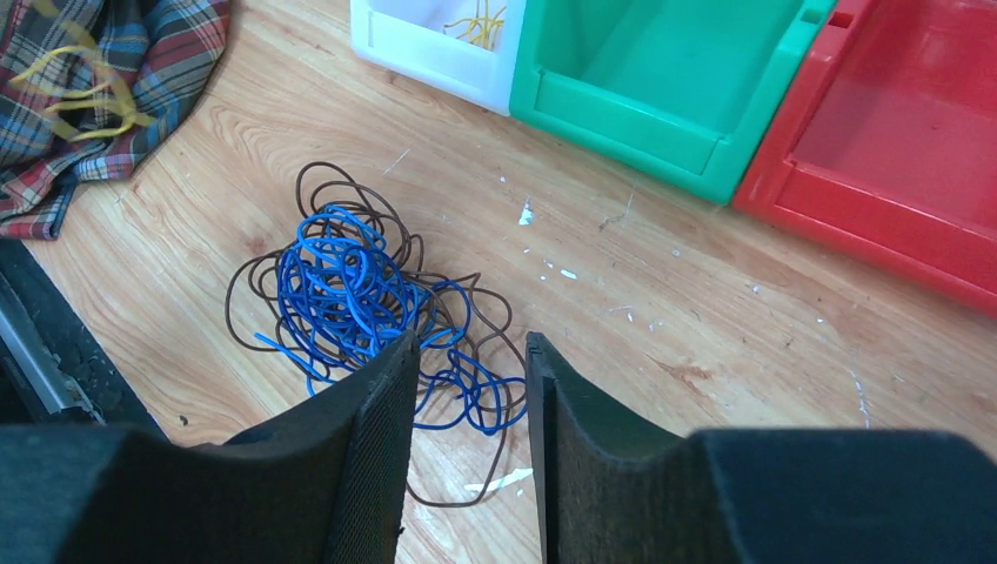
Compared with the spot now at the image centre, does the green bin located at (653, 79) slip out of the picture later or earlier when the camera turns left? earlier
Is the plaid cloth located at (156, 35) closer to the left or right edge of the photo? left
